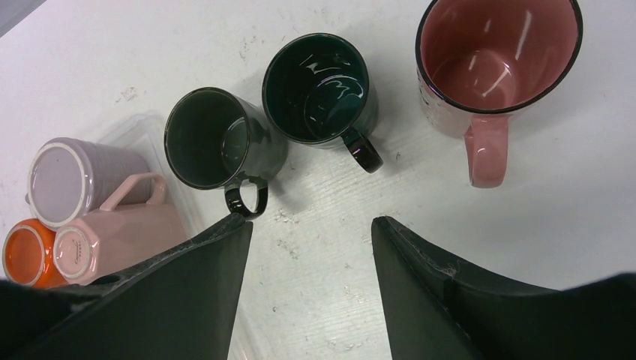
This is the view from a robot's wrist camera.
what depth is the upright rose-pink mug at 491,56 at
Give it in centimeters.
approx. 28.5 centimeters
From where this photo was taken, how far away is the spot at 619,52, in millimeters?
approx. 262 millimeters
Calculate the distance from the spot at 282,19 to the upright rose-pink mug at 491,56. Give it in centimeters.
approx. 21.7 centimeters
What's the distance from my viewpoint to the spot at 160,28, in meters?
approx. 0.414 meters
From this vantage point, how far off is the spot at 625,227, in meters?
approx. 0.258 meters
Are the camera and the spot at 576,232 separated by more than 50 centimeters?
no
